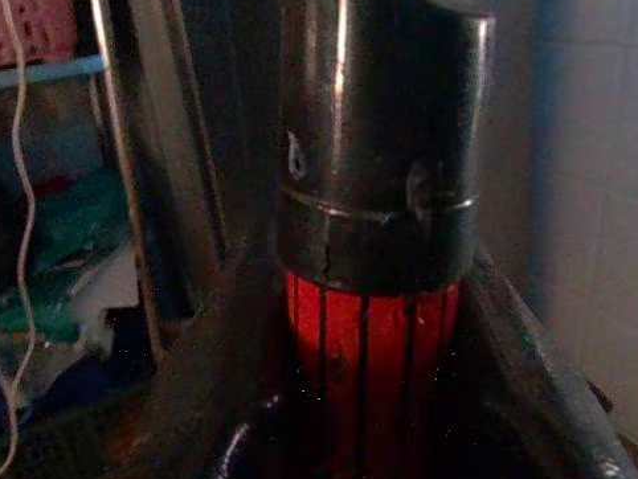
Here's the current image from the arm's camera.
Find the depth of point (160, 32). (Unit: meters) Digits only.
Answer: 0.668
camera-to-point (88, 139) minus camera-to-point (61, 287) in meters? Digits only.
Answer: 0.289
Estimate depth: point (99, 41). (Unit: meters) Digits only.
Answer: 0.783
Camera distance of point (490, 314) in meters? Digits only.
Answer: 0.064
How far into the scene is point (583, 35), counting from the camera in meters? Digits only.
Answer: 0.868
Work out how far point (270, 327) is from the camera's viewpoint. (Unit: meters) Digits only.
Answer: 0.063
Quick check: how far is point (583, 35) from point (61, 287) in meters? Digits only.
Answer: 0.930
